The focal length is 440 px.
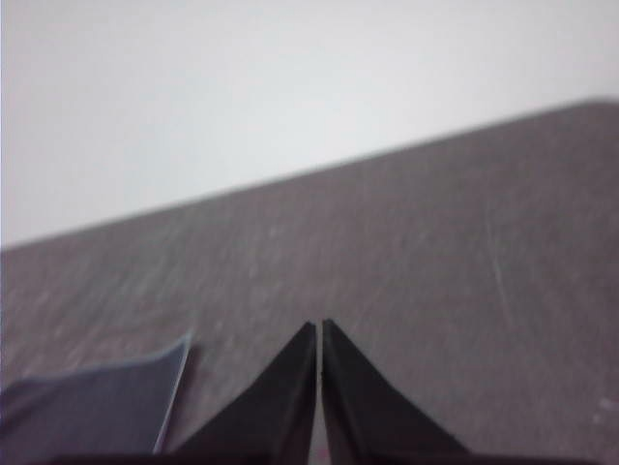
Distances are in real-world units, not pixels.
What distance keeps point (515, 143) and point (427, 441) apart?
0.650 metres

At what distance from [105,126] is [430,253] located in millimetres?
580

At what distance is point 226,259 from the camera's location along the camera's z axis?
23.13 inches

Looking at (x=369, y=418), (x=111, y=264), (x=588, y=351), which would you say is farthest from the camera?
(x=111, y=264)

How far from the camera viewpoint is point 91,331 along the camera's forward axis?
529 millimetres

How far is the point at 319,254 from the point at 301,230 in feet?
0.248

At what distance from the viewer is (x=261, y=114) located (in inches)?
28.54

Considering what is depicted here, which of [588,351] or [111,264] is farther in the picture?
[111,264]

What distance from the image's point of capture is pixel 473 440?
294 mm

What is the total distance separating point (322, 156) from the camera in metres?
0.759

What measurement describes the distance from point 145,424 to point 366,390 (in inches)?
14.38

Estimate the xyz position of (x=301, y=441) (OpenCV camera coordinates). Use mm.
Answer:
(-3, 42, 89)

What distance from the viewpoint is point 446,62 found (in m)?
0.678

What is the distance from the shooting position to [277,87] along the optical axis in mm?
702

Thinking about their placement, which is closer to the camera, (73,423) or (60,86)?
(73,423)

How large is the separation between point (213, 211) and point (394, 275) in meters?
0.387

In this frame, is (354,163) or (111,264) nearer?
(111,264)

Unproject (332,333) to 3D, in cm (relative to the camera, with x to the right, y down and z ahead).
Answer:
(0.4, 2.7, 11.4)

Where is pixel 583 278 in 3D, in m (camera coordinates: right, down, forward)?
(0.233, 0.041, 0.386)

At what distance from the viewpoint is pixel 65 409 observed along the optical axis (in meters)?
0.427

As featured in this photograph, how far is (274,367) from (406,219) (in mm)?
469

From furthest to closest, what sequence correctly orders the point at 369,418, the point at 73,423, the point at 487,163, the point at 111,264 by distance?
the point at 111,264 → the point at 487,163 → the point at 73,423 → the point at 369,418

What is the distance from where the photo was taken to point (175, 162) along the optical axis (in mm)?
770
